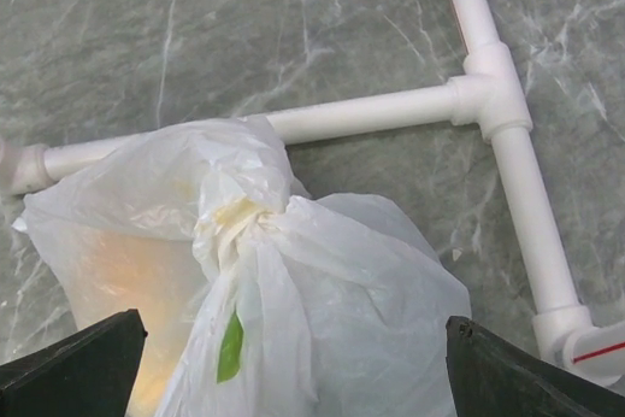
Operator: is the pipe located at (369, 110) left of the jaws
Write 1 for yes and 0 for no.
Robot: 0
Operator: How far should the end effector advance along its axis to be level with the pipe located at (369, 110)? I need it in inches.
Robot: 9.5 in.
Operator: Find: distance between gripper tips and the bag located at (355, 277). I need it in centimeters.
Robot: 6.4 cm.
